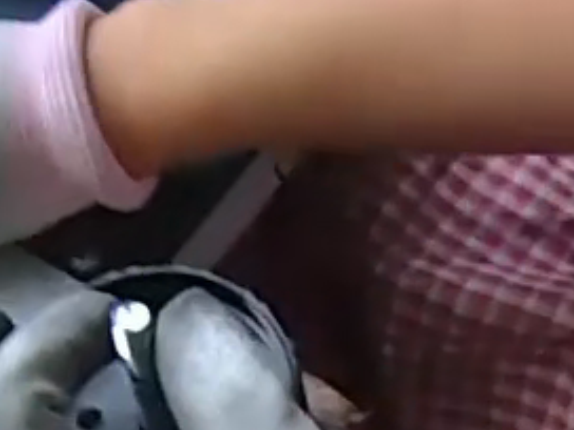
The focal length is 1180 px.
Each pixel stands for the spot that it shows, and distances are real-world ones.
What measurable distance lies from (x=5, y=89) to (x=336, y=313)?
18.7 centimetres

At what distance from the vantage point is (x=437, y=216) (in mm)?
429

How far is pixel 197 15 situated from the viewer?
1.056 ft

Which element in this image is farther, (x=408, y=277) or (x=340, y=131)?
(x=408, y=277)

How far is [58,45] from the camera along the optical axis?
31.9 centimetres

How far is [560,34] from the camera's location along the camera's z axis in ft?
1.073

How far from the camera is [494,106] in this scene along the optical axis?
0.340 meters

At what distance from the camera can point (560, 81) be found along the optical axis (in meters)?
0.335

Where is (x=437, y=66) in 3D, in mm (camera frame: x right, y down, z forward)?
(43, -42, 332)

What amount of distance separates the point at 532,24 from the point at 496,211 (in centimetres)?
11.5

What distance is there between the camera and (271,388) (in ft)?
0.747

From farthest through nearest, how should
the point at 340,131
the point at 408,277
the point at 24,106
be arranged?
1. the point at 408,277
2. the point at 340,131
3. the point at 24,106

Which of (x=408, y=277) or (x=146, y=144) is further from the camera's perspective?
(x=408, y=277)

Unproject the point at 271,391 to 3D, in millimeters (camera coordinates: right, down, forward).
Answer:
(-3, 34, 228)

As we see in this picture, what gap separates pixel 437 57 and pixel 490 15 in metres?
0.019

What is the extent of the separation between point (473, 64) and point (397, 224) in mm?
105

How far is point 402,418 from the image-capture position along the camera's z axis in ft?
1.466

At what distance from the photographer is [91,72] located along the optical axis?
12.78 inches

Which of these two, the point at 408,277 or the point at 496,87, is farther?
the point at 408,277

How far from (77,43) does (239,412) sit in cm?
13.7

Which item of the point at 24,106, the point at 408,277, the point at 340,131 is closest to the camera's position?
the point at 24,106

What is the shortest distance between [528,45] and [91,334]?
15.7cm

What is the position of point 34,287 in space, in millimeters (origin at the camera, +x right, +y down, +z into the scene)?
(-72, 21, 337)
